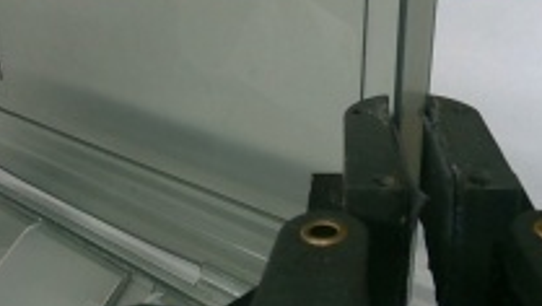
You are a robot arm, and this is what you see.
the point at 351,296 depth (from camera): 61 mm
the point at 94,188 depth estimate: 183 mm
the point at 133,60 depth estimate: 171 mm
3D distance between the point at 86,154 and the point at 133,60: 36 mm
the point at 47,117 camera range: 192 mm
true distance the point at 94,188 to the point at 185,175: 31 mm
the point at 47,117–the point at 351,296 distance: 155 mm
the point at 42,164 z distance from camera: 191 mm
